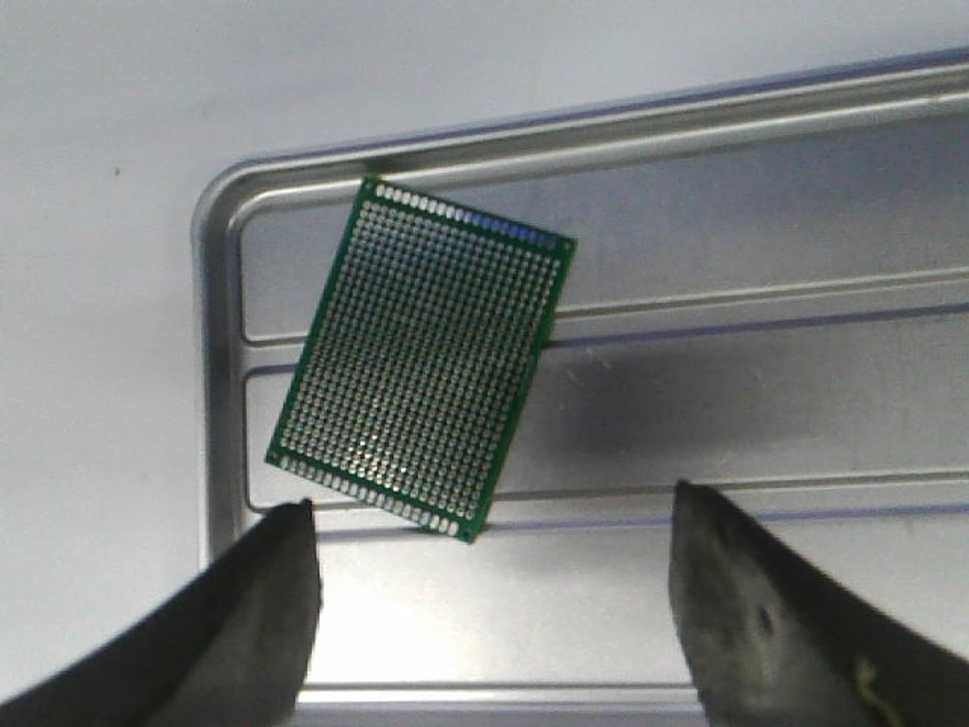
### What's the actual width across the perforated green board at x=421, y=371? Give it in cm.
Somewhere near 5.9 cm.

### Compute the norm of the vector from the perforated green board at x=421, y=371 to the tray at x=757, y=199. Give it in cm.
Around 9.0 cm, point to point.

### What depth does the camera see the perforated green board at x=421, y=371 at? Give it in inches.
It's 7.4 in away.

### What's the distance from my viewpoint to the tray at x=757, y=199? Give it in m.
About 0.173 m from the camera.

